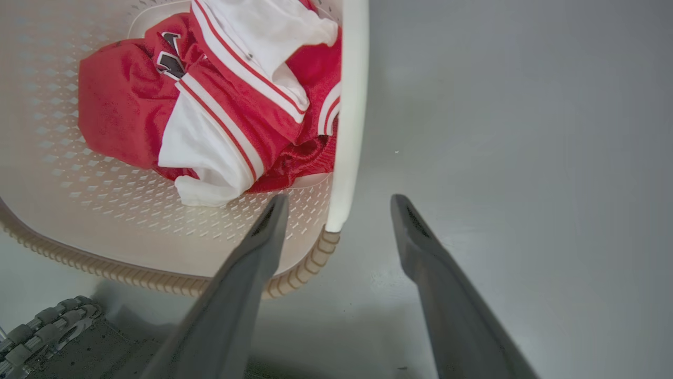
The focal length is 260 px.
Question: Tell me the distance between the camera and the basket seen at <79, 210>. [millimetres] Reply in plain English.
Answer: Judging by eye, the basket seen at <79, 210> is 230 mm from the camera.

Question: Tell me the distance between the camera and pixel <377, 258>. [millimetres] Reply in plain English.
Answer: Judging by eye, pixel <377, 258> is 304 mm from the camera.

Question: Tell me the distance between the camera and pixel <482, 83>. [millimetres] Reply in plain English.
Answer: Judging by eye, pixel <482, 83> is 244 mm from the camera.

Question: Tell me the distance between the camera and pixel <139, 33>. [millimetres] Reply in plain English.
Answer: Judging by eye, pixel <139, 33> is 275 mm from the camera.

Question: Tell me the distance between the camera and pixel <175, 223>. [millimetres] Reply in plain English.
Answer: Judging by eye, pixel <175, 223> is 238 mm from the camera.

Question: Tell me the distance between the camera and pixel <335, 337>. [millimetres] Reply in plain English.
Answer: Judging by eye, pixel <335, 337> is 346 mm from the camera.

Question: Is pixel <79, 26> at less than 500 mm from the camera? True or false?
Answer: True

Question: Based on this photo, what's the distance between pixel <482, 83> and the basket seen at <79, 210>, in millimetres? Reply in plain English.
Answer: As the crow flies, pixel <482, 83> to the basket seen at <79, 210> is 399 mm.

